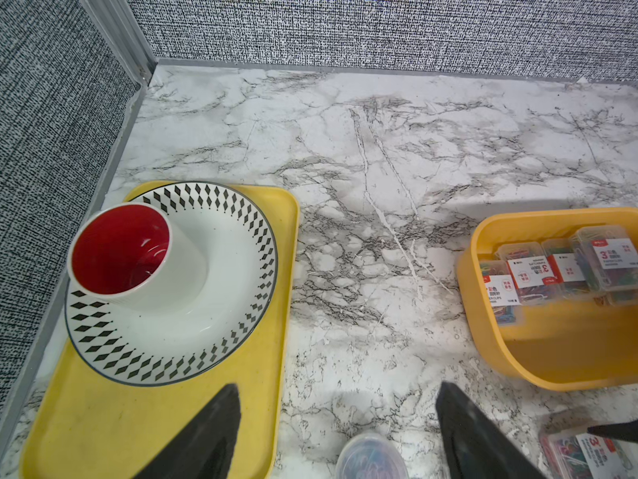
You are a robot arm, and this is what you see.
Seen from the camera, the red-lined cup @ (x=122, y=248) lies at a depth of 0.269 m.
Seen from the camera, the yellow tray @ (x=130, y=414) lies at a depth of 0.262 m.
Seen from the camera, the patterned plate @ (x=226, y=324) lies at a depth of 0.283 m.
Seen from the camera, the point at (x=505, y=159) lies at a depth of 0.382 m.
Seen from the camera, the point at (x=221, y=280) lies at a depth of 0.304 m.
